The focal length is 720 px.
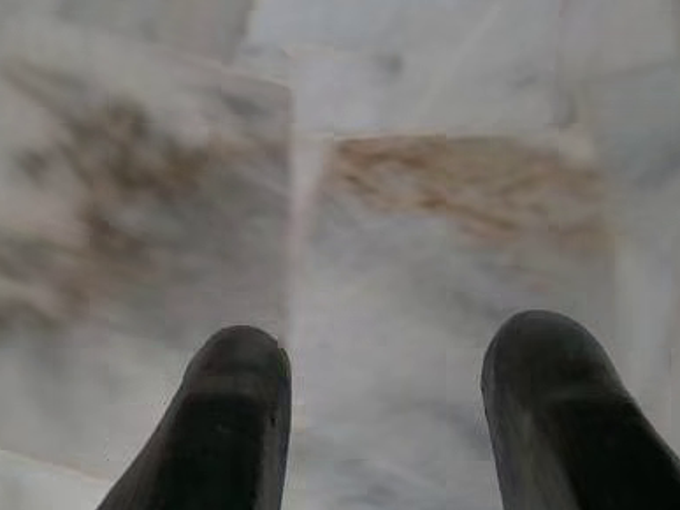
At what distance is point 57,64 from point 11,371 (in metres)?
0.342

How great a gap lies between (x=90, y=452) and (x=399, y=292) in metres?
0.329

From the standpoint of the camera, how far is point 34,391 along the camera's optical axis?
67.3 cm

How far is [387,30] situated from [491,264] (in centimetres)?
26.8

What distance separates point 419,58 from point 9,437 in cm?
55.0

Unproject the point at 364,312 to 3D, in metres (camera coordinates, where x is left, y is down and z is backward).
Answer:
(-0.024, 0.057, -0.684)

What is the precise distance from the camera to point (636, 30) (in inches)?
30.88

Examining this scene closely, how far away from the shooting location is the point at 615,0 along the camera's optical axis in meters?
0.792

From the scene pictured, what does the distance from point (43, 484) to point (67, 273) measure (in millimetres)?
203

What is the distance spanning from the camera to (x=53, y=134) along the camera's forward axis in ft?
2.523

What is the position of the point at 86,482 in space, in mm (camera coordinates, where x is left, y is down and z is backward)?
(236, 213, -647)

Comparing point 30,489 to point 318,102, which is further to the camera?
point 318,102

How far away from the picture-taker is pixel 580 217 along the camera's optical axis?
0.710 m

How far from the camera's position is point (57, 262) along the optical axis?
711mm

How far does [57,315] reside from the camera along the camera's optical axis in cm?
69.2

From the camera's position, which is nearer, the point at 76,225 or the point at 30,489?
the point at 30,489

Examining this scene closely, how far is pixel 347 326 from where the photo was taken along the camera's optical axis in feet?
2.236

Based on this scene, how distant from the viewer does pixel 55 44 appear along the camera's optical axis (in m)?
0.809

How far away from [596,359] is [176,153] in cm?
67.4

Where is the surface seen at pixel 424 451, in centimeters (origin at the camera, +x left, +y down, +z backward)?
(-7.9, 18.4, -65.3)
